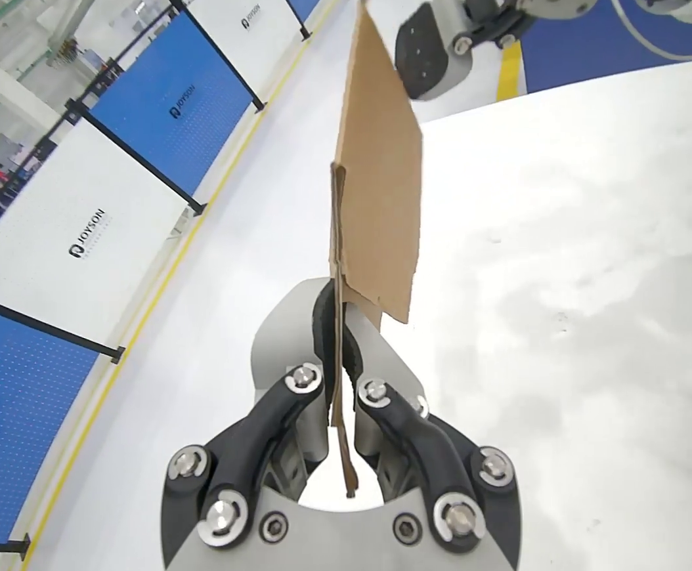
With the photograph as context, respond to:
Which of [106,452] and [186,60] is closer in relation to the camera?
[106,452]

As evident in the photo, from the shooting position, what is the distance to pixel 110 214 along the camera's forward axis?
2196mm

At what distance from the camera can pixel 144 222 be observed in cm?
238.0

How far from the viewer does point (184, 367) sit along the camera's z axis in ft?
5.64

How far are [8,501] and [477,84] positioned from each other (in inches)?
146.60

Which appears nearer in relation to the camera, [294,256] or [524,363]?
[524,363]

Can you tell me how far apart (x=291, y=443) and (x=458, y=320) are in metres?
0.35

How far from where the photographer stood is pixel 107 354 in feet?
6.72

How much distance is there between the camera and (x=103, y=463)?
63.99 inches

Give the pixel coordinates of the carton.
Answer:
(380, 217)

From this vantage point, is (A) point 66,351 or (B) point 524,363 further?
(A) point 66,351

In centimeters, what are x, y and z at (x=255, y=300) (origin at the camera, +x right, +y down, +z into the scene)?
(-50.5, 8.6, 173.7)

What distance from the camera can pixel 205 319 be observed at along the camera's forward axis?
1.85 meters

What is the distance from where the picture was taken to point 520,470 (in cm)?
28.2

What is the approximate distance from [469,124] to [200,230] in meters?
2.37

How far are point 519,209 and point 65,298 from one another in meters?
2.57

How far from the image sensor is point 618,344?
11.66 inches

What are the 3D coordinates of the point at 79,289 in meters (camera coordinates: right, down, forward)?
(-1.796, 0.017, 2.012)
